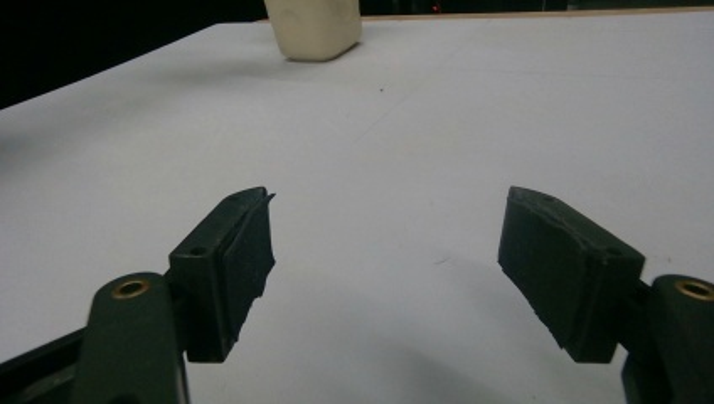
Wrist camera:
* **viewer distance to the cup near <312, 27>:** 37.0 cm
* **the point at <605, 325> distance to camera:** 7.0 cm
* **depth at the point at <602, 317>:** 6.9 cm
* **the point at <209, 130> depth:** 30.8 cm
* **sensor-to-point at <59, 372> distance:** 5.9 cm
